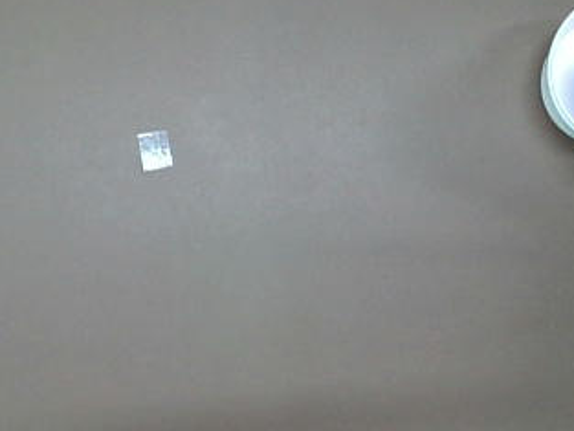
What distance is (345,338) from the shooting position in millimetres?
577

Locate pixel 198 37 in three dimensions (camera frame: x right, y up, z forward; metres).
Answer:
(-0.072, 0.141, 0.584)

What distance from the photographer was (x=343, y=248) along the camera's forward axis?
1.904 ft

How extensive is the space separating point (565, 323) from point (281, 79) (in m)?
0.302

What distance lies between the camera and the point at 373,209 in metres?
0.582

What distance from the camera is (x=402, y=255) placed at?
582 millimetres

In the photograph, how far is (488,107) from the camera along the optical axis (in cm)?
59.0

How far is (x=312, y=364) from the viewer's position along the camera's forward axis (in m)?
0.575

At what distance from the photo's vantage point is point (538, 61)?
23.37 inches

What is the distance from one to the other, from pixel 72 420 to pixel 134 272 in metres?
0.135

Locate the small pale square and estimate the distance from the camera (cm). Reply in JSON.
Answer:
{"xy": [158, 154], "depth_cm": 57.9}

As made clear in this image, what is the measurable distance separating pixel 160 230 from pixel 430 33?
0.266 m

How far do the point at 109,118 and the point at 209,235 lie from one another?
125 mm

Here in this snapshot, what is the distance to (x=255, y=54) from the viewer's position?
58.5cm

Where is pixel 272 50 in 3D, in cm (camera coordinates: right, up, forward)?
(-1.3, 13.0, 58.6)
